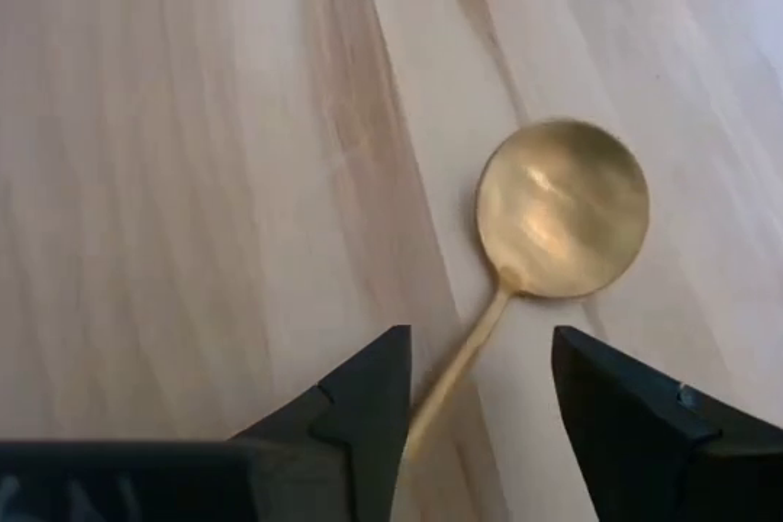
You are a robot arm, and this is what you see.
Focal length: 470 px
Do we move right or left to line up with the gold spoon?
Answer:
right
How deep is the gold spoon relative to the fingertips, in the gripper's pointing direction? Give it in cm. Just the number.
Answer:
4.1
